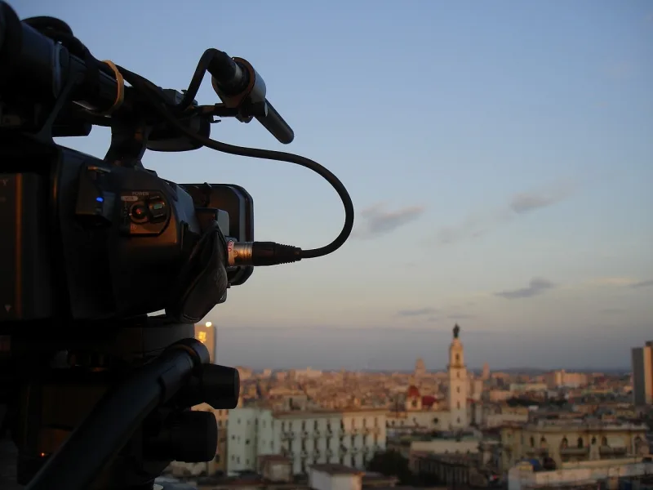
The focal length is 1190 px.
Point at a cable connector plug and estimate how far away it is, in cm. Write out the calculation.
Position in the image: (260, 253)
Opposite edges: (227, 252), (300, 254)
Size in pixels = √((300 - 227)² + (254 - 252)²) = 73 px
True size ≈ 6.7 cm
Distance = focal length × true size / size in pixels = 1190 × 6.7 / 73 = 109.2 cm
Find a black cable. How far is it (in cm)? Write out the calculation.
Position in the image: (186, 100)
Opposite edges: (34, 17), (353, 220)
Size in pixels = √((353 - 34)² + (220 - 17)²) = 378 px
True size ≈ 33.6 cm
Distance = focal length × true size / size in pixels = 1190 × 33.6 / 378 = 105.8 cm
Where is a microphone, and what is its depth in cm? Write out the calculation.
Position in the image: (246, 93)
Opposite edges: (212, 50), (290, 142)
Size in pixels = √((290 - 212)² + (142 - 50)²) = 121 px
True size ≈ 11.1 cm
Distance = focal length × true size / size in pixels = 1190 × 11.1 / 121 = 109.2 cm
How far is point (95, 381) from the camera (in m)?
1.02
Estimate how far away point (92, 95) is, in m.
1.00
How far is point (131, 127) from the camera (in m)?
1.10
